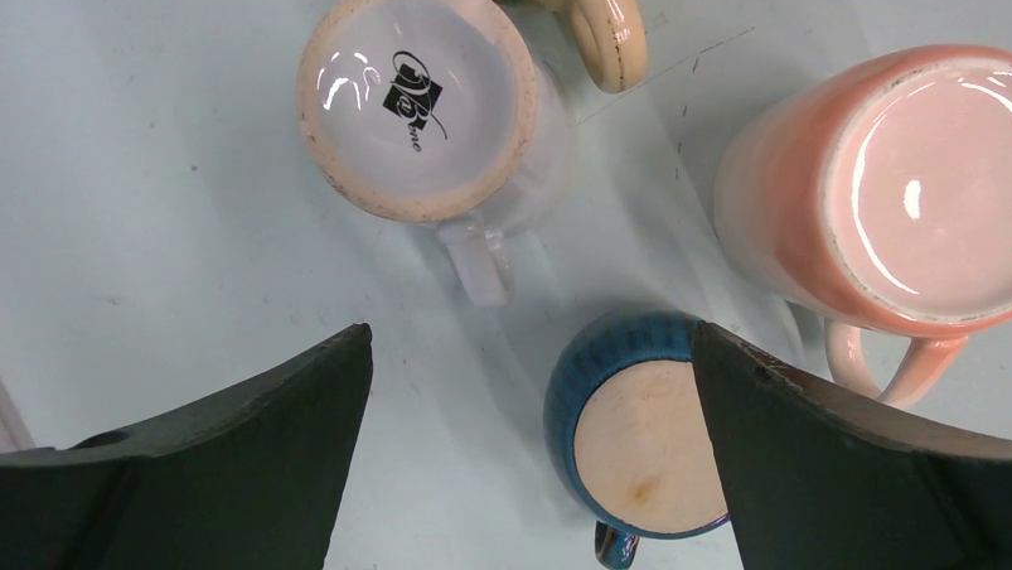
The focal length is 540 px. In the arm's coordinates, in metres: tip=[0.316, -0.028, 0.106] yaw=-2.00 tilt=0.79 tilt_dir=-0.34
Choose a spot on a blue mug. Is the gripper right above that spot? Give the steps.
Blue mug: at (629, 444)
Going straight down, the gripper lands at: (553, 292)
Error right in the image ≈ 0.029 m
Error up in the image ≈ -0.045 m
Image right, in the arm's axes = (cos(yaw), sin(yaw)) = (cos(-2.00), sin(-2.00)) = (-0.416, -0.909)
Image up, in the arm's axes = (-sin(yaw), cos(yaw)) = (0.909, -0.416)
Move = error right * image right + error up * image up = 0.029 * (-0.416, -0.909) + (-0.045) * (0.909, -0.416) = (-0.053, -0.008) m
New position = tip + move = (0.316, -0.028) + (-0.053, -0.008) = (0.263, -0.036) m
Length of the move = sqrt((-0.053)^2 + (-0.008)^2) = 0.054 m
Lined up (within 0.02 m)? 0.054 >= 0.02, so no
